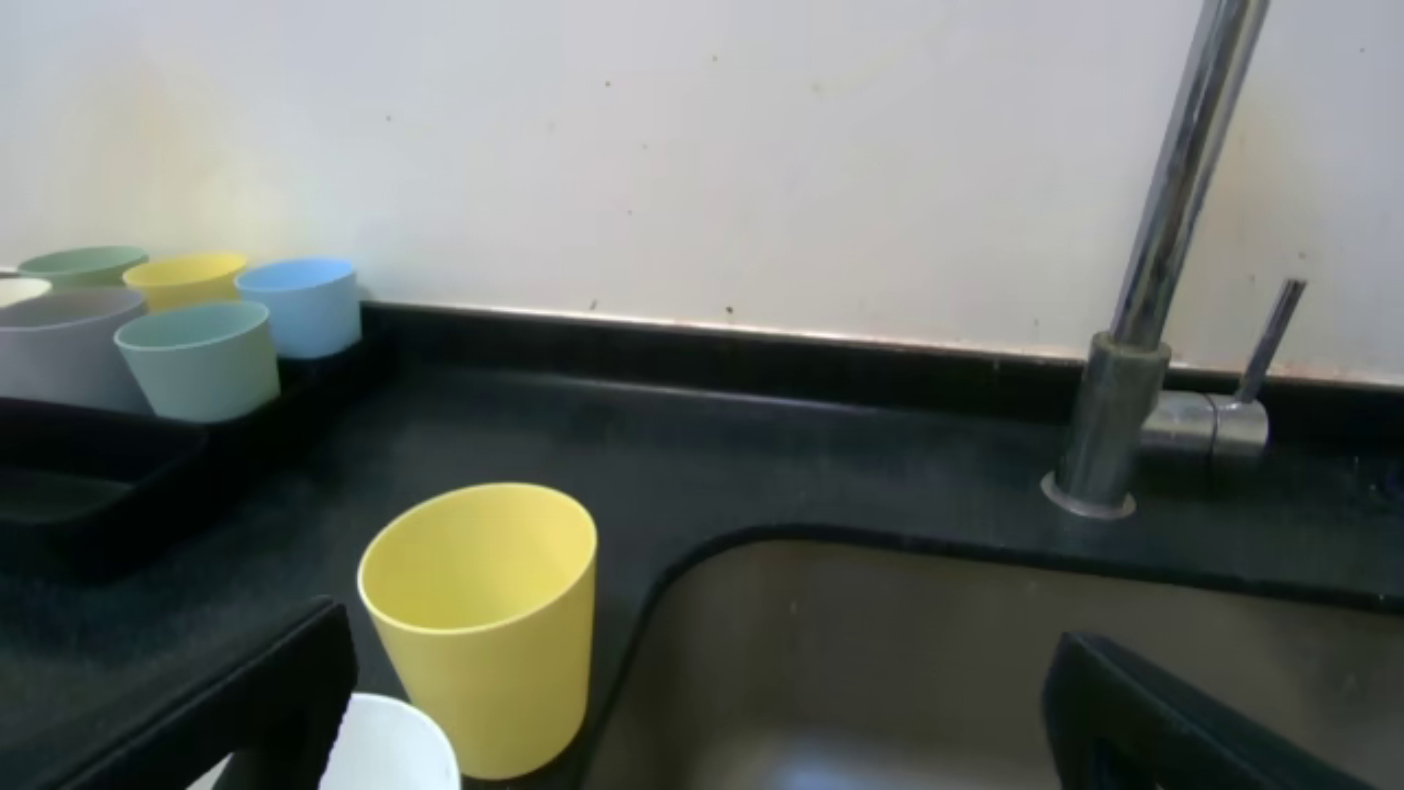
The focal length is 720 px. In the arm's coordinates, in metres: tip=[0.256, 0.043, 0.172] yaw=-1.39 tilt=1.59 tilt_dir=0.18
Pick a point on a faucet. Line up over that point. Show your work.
Faucet: pixel (1152, 286)
Spot straight below the gripper: below the picture
Offset right in the picture ≈ 0.211 m
Offset up in the picture ≈ 0.263 m
Picture right, in the arm's axes = (cos(yaw), sin(yaw)) = (cos(-1.39), sin(-1.39)) = (0.180, -0.984)
Picture up, in the arm's axes = (-sin(yaw), cos(yaw)) = (0.984, 0.180)
Move = offset right * picture right + offset up * picture up = 0.211 * (0.180, -0.984) + 0.263 * (0.984, 0.180) = (0.297, -0.160) m
New position = tip + move = (0.256, 0.043) + (0.297, -0.160) = (0.553, -0.117) m
Length of the move = sqrt(0.297^2 + (-0.160)^2) = 0.337 m
Lined up before the move (within 0.02 m)? 0.337 >= 0.02, so no
